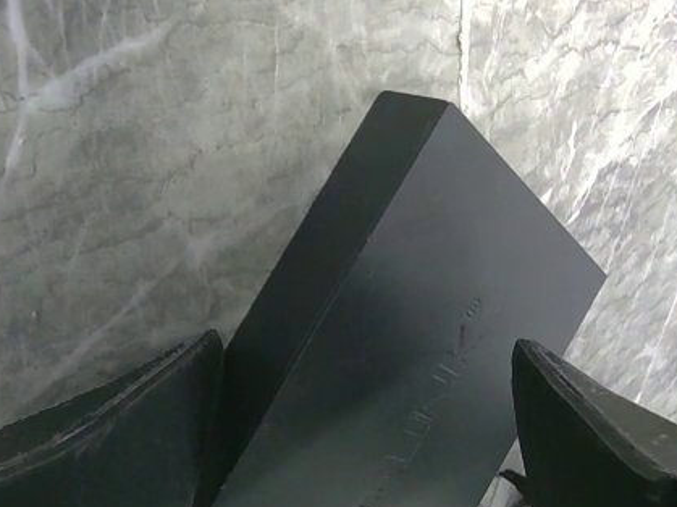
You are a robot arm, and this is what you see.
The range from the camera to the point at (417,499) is 17.6cm.
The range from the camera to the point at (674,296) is 29.5cm.
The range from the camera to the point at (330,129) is 15.7cm.
